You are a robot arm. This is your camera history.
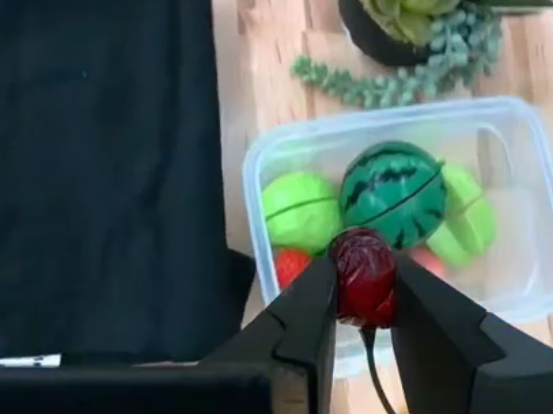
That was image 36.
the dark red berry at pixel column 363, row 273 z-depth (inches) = 4
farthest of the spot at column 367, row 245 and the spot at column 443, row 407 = spot at column 367, row 245
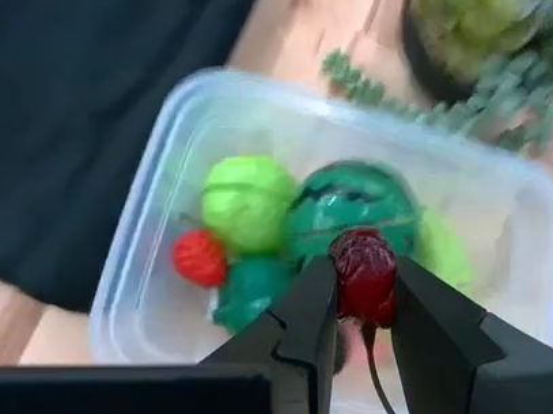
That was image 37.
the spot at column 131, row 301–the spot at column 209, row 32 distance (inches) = 6
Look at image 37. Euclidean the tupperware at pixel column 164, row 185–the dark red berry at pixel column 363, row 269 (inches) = 4
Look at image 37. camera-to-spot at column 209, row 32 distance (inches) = 10
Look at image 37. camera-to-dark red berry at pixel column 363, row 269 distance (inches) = 4
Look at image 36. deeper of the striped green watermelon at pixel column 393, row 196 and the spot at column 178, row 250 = spot at column 178, row 250
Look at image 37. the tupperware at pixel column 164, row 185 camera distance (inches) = 7
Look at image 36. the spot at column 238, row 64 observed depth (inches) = 12
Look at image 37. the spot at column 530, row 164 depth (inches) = 7
